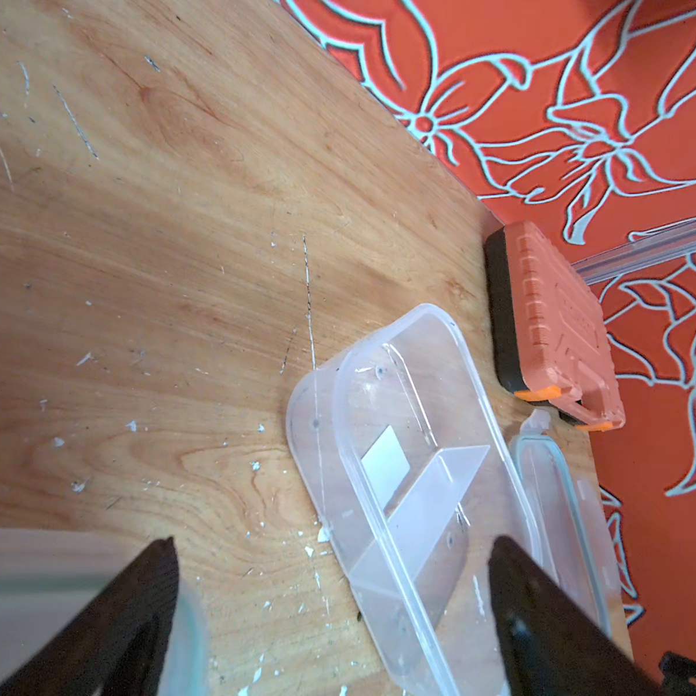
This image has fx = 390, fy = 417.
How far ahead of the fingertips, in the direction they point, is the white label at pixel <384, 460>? around 144 mm
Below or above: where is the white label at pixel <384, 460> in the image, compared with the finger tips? above
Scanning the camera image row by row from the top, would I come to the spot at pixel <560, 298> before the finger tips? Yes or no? yes
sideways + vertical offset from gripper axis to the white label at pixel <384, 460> right by 43 mm, down by 106 mm
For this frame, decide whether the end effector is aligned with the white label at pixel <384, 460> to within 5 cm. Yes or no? no
